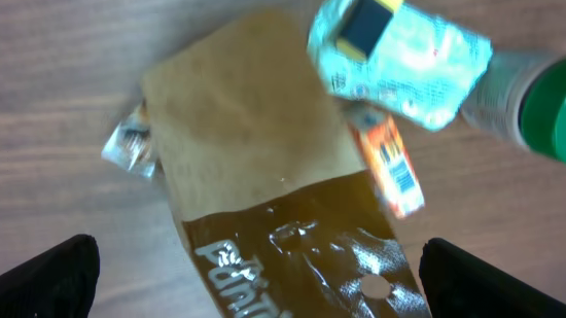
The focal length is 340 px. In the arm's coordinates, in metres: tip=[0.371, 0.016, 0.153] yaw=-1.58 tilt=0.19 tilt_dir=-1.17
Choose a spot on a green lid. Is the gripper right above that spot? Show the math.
Green lid: pixel (557, 120)
Spot straight below the gripper: (225, 105)
Gap right in the image ≈ 0.180 m
Gap up in the image ≈ 0.007 m, after correcting for the viewing angle (in raw pixels, the point is below the landing spot)
Image right, in the arm's axes = (cos(yaw), sin(yaw)) = (cos(-1.58), sin(-1.58)) = (-0.009, -1.000)
Image up, in the arm's axes = (-sin(yaw), cos(yaw)) = (1.000, -0.009)
Move = gap right × image right + gap up × image up = 0.180 × (-0.009, -1.000) + 0.007 × (1.000, -0.009) = (0.005, -0.180) m
Goal = tip + move = (0.371, 0.016) + (0.005, -0.180) = (0.376, -0.164) m
Distance to move = √(0.005² + (-0.180)²) = 0.180 m
Lined up (within 0.02 m)? 0.180 ≥ 0.02, so no
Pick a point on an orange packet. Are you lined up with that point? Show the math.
Orange packet: pixel (379, 139)
Spot straight below the gripper: (225, 105)
Gap right in the image ≈ 0.091 m
Gap up in the image ≈ -0.011 m
Image right, in the arm's axes = (cos(yaw), sin(yaw)) = (cos(-1.58), sin(-1.58)) = (-0.009, -1.000)
Image up, in the arm's axes = (-sin(yaw), cos(yaw)) = (1.000, -0.009)
Move = gap right × image right + gap up × image up = 0.091 × (-0.009, -1.000) + (-0.011) × (1.000, -0.009) = (-0.012, -0.091) m
Goal = tip + move = (0.371, 0.016) + (-0.012, -0.091) = (0.359, -0.075) m
Distance to move = √((-0.012)² + (-0.091)²) = 0.092 m
Lined up (within 0.02 m)? 0.092 ≥ 0.02, so no
